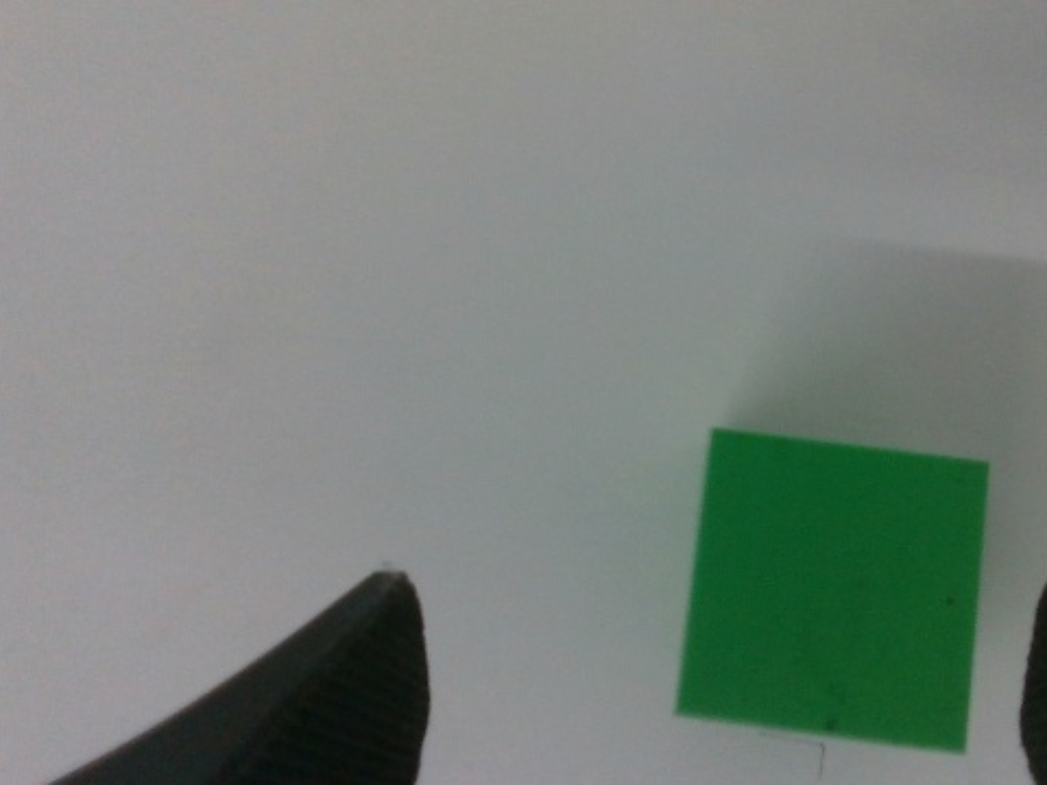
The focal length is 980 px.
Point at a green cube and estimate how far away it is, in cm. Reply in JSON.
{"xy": [840, 526], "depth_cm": 17.7}
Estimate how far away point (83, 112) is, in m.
0.237
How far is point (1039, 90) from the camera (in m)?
0.234
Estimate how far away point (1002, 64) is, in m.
0.235
